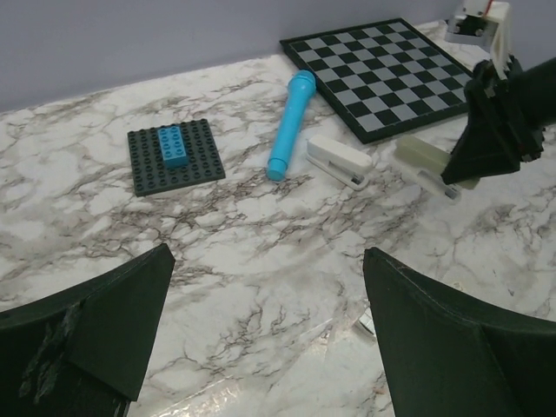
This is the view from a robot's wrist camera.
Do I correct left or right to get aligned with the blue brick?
That's left.
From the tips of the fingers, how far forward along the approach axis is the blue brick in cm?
Approx. 30.5 centimetres.
